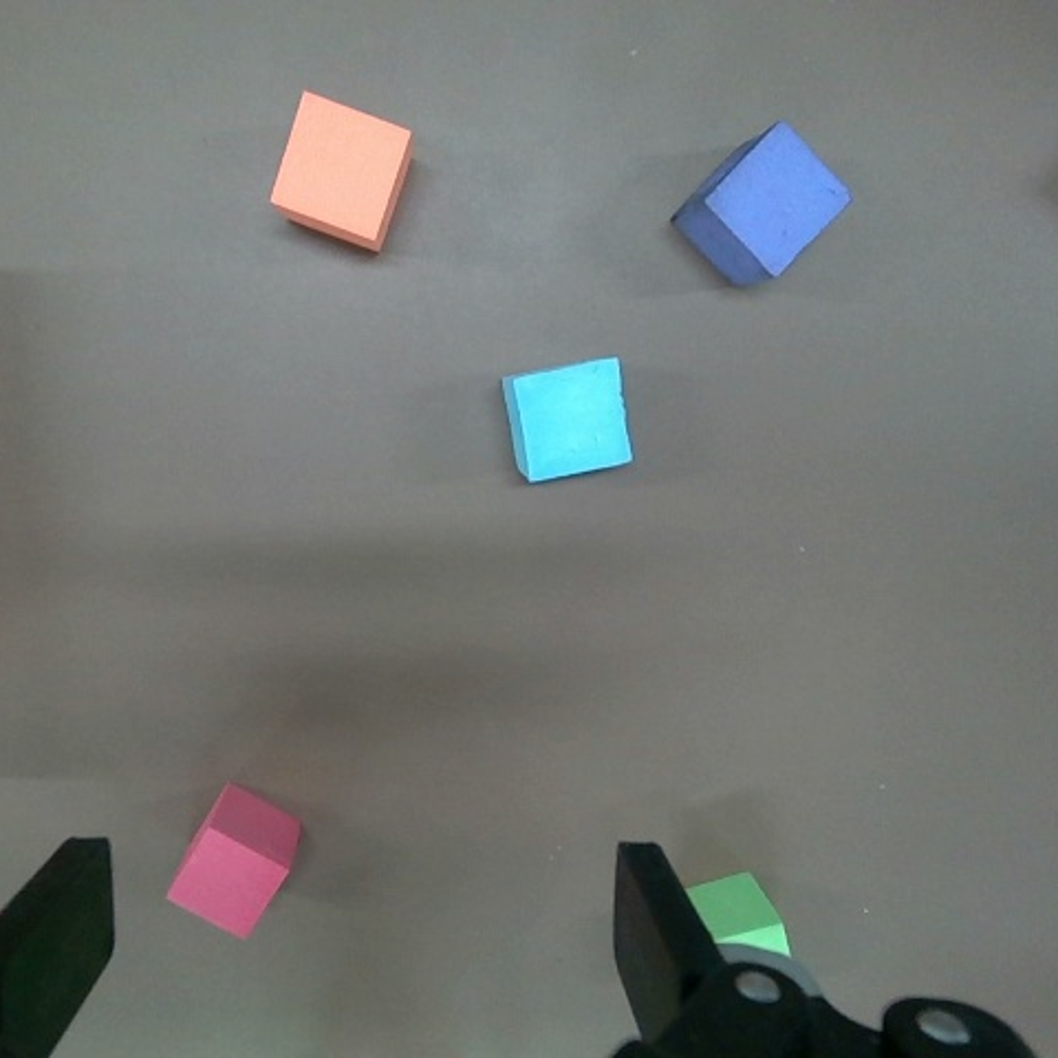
**For someone facing the camera, would it be right to tell them the blue cube seen at 774,197 is on their left compared to the blue block seen at 563,408?**
yes

**Counting objects from the left edge of the photo, would the blue block seen at 563,408 be counted before the blue cube seen at 774,197?**
yes

